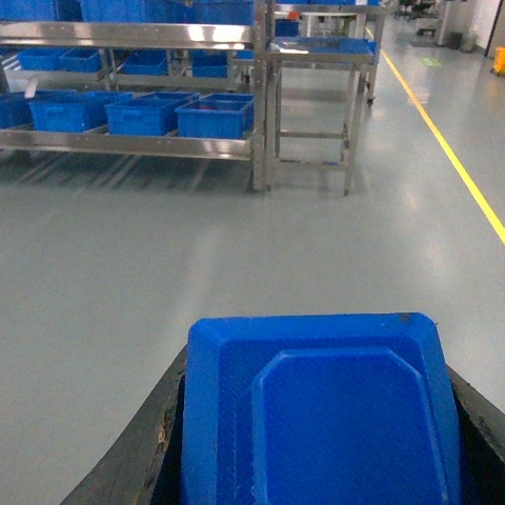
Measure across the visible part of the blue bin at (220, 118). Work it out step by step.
Actual span ≈ 35.3 cm
Opposite edges: (178, 117), (246, 120)
Span in pixels = √((246 - 178)² + (120 - 117)²) = 68 px
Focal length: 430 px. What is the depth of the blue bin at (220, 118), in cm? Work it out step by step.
Depth = focal length · actual span / span in pixels = 430 · 35.3 / 68 = 223.2 cm
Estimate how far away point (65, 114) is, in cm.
231.3
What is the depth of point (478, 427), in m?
0.070
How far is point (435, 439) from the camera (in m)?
0.066
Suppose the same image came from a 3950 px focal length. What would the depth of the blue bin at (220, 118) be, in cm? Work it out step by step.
Depth = focal length · actual span / span in pixels = 3950 · 35.3 / 68 = 2050.5 cm
